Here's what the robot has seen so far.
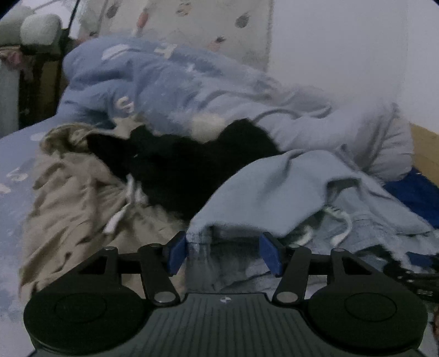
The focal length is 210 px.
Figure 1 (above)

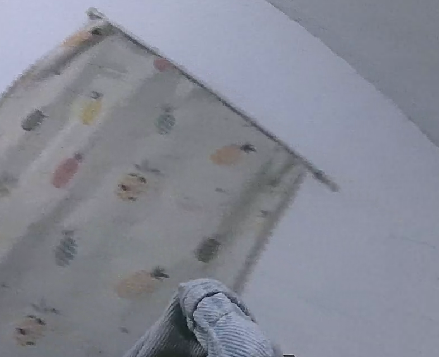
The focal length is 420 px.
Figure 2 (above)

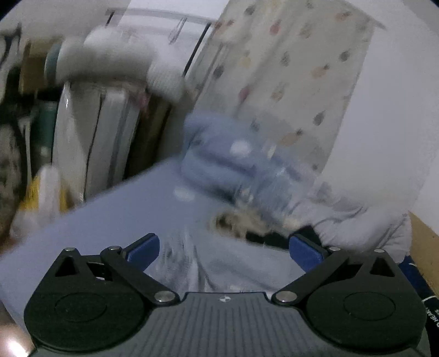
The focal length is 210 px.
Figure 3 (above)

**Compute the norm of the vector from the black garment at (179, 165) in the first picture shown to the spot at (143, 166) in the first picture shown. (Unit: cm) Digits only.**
4.7

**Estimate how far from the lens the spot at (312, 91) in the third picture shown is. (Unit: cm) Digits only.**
114.1

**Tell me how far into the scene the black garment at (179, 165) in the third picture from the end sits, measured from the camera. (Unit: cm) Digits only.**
25.9

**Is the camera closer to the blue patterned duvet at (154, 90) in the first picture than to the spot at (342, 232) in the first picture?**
no

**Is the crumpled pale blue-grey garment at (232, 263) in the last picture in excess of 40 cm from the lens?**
yes

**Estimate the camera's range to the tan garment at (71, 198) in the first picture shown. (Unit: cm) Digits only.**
20.2

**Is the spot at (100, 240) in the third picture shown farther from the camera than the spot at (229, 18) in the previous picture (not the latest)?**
no

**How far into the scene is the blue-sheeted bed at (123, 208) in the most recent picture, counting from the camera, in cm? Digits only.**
58.9

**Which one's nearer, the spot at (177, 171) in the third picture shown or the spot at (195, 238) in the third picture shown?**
spot at (195, 238) in the third picture shown

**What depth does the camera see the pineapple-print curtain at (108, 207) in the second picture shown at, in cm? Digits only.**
136.5

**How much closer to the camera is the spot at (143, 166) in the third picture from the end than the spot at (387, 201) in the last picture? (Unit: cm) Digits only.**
96.2

